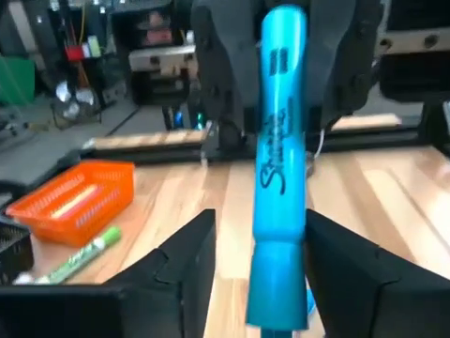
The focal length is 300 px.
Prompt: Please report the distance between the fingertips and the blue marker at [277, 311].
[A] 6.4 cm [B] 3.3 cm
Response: B

